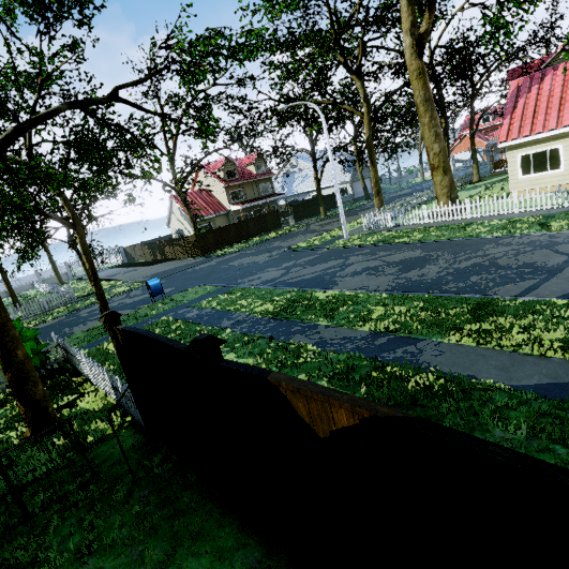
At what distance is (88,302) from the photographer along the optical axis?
76.8 feet

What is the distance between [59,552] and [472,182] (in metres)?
39.6

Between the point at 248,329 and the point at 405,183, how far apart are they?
190 ft

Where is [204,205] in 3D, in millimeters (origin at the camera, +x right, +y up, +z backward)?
(-9779, 9542, -40812)

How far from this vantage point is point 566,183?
19542 mm

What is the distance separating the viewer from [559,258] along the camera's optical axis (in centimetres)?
1082

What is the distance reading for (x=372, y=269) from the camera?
574 inches

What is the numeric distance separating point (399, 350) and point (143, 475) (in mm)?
5432

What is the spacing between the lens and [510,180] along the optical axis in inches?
833

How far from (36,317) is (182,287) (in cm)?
1090

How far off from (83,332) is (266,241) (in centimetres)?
1968

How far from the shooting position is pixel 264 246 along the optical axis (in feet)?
95.4

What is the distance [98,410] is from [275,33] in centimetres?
3212

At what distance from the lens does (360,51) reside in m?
27.0

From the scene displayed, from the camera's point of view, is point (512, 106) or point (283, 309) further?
point (512, 106)

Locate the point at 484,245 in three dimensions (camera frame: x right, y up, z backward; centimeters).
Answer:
(789, 153, -1402)

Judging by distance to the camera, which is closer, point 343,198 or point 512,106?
point 512,106

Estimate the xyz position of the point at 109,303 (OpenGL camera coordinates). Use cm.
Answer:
(-1119, -122, -2131)

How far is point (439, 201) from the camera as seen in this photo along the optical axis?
70.3ft

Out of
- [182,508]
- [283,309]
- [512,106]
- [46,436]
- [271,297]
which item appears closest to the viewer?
[182,508]

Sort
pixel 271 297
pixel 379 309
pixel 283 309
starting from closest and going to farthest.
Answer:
pixel 379 309 < pixel 283 309 < pixel 271 297

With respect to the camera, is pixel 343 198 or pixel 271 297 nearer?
pixel 271 297

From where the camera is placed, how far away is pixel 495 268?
37.1ft
